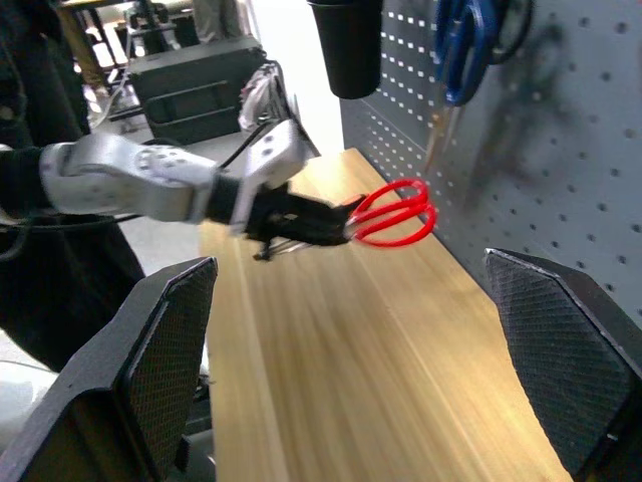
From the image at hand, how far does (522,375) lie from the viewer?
0.289 ft

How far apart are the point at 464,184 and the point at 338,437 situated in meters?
0.282

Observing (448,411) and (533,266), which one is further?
(448,411)

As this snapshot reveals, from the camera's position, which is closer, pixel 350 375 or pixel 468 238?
pixel 350 375

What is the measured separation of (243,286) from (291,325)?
9.4 cm

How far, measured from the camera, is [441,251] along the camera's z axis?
45.5cm

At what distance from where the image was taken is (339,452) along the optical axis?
307mm

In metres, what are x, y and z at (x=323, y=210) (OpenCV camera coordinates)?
(0.008, -0.027, 0.367)

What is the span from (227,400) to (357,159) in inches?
17.43

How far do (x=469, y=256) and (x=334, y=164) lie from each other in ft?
1.006

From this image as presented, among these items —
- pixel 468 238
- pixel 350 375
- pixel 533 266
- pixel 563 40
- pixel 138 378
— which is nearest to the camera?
pixel 138 378

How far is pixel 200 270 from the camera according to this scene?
0.301ft

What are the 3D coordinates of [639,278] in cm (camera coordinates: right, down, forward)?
(21.5, 2.6, 25.9)

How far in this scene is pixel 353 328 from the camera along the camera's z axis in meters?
0.396

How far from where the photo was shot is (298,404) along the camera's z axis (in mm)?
346

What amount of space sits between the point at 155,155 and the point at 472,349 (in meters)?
0.323

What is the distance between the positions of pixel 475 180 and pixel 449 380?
0.643ft

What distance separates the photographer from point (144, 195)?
1.042 feet

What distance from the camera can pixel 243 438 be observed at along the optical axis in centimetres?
33.2

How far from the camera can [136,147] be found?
0.327m

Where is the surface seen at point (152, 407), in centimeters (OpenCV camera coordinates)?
(-2.7, 2.8, 6.5)

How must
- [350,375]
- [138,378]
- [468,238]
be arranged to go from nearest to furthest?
[138,378] → [350,375] → [468,238]
